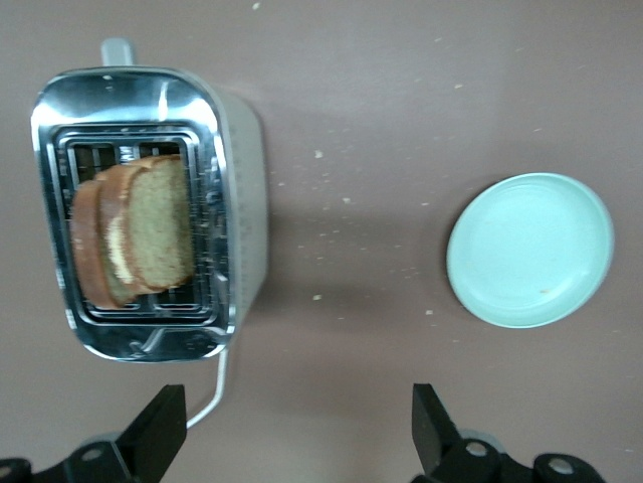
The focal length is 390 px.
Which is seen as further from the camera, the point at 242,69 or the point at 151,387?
the point at 151,387

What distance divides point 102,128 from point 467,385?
53.9cm

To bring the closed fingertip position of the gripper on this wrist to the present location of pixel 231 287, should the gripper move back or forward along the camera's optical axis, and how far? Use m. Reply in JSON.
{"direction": "forward", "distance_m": 0.168}

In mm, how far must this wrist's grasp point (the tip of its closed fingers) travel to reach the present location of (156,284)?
186

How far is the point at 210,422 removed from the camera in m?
0.575

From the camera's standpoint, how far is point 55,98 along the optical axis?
0.290 m

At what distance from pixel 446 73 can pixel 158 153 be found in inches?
13.13

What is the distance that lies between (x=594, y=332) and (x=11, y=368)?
826mm

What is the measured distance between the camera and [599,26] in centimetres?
43.6

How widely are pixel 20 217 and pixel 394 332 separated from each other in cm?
51.5

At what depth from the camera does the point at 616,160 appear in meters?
0.473

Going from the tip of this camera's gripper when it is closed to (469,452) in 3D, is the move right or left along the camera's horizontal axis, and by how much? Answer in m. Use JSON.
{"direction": "right", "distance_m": 0.049}

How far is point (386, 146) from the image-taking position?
471 millimetres

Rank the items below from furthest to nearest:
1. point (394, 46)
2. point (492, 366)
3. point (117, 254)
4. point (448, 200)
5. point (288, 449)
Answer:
point (288, 449) > point (492, 366) > point (448, 200) > point (394, 46) > point (117, 254)

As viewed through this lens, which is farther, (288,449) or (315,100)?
(288,449)

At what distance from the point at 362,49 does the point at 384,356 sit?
0.394m

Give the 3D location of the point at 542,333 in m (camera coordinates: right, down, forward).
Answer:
(0.299, 0.121, 0.532)

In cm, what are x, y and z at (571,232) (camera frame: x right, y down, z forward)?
(31.1, -1.6, 48.8)

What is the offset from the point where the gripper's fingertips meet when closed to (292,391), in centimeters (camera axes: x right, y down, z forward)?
(-3.6, 14.8, 39.5)

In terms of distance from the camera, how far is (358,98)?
18.05 inches

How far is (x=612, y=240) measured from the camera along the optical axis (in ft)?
1.636

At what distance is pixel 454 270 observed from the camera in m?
0.493

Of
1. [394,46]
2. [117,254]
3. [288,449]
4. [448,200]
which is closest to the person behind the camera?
[117,254]

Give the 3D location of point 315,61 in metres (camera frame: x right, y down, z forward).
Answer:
(-0.010, -0.213, 0.449)

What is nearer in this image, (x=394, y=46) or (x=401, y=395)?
(x=394, y=46)

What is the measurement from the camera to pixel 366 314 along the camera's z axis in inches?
20.75

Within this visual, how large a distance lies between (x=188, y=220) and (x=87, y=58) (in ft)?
0.928
